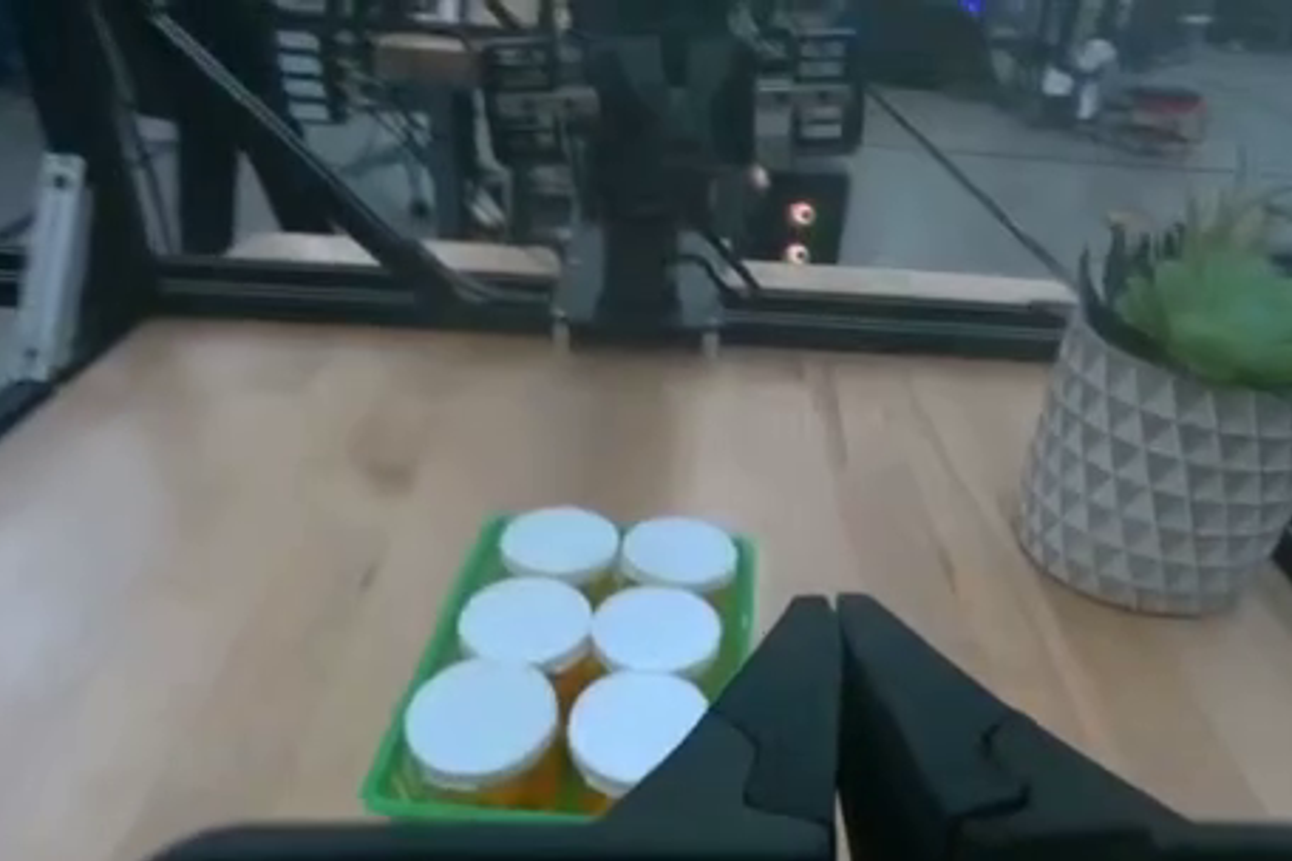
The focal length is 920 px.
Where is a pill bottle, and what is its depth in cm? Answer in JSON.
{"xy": [525, 621], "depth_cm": 32.1}
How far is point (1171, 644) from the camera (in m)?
0.443
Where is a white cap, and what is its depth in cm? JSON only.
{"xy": [480, 720], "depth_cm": 28.1}
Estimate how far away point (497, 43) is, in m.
0.429
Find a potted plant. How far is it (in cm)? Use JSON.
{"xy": [1199, 380], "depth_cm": 39.9}
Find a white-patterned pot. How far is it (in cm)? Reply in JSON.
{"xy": [1174, 457], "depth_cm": 41.5}
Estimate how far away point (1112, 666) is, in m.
0.428
